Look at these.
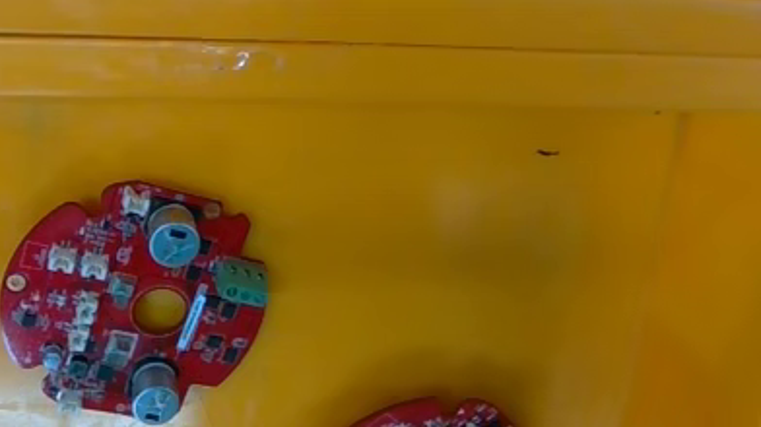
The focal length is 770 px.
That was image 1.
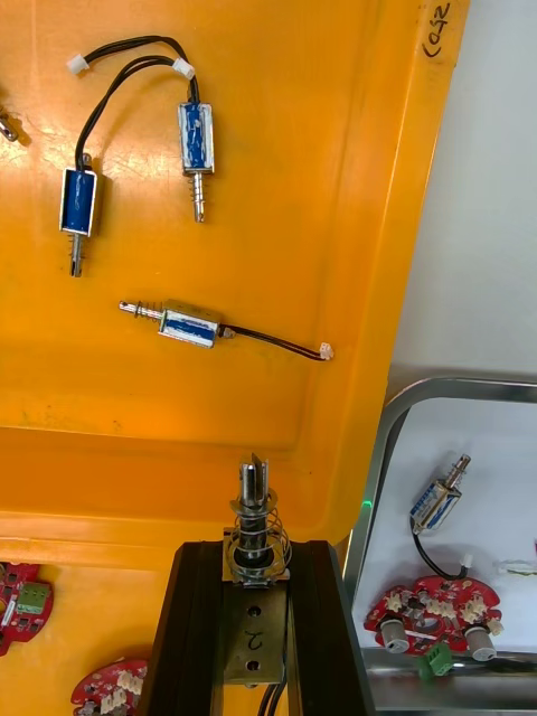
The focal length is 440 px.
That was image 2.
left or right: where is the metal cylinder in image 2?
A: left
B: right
B
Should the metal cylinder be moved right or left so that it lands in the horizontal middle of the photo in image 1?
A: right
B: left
A
